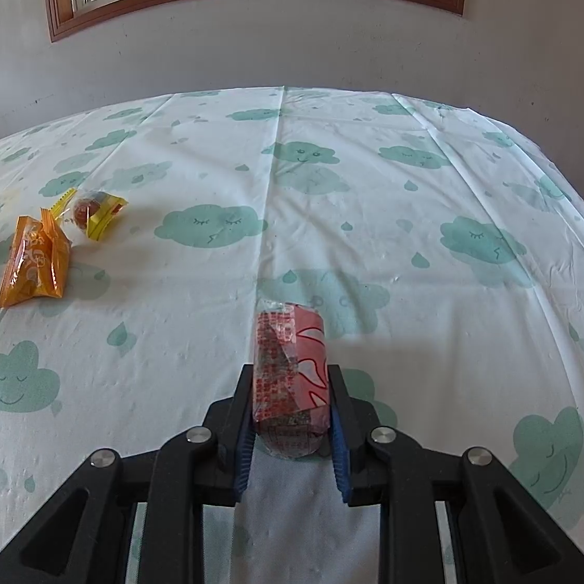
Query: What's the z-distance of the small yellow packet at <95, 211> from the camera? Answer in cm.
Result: In camera coordinates, the small yellow packet at <95, 211> has a depth of 18.5 centimetres.
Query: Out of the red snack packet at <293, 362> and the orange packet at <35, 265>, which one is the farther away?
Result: Of the red snack packet at <293, 362> and the orange packet at <35, 265>, the more remote from the camera is the orange packet.
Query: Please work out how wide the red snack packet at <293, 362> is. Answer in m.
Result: The real width of the red snack packet at <293, 362> is roughly 0.024 metres.
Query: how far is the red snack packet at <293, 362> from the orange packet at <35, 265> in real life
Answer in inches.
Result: The actual distance between the orange packet at <35, 265> and the red snack packet at <293, 362> is close to 6.2 inches.
